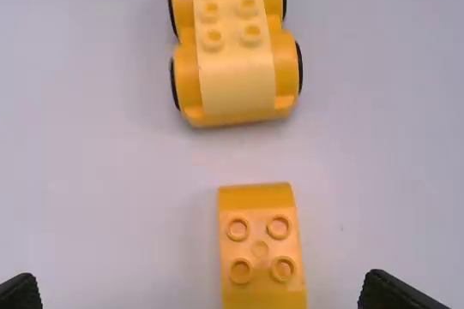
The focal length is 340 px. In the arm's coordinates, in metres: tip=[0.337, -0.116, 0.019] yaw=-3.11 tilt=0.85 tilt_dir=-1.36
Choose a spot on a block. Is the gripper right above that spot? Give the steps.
Block: pixel (262, 299)
Going straight down, the gripper lands at: (219, 293)
Gap right in the image ≈ 0.016 m
Gap up in the image ≈ -0.003 m
Image right, in the arm's axes = (cos(yaw), sin(yaw)) = (cos(-3.11), sin(-3.11)) = (-1.000, -0.032)
Image up, in the arm's axes = (-sin(yaw), cos(yaw)) = (0.032, -1.000)
Move = gap right × image right + gap up × image up = 0.016 × (-1.000, -0.032) + (-0.003) × (0.032, -1.000) = (-0.016, 0.002) m
New position = tip + move = (0.337, -0.116) + (-0.016, 0.002) = (0.321, -0.114) m
Length of the move = √((-0.016)² + 0.002²) = 0.016 m
Lined up (within 0.02 m)? 0.016 < 0.02, so yes
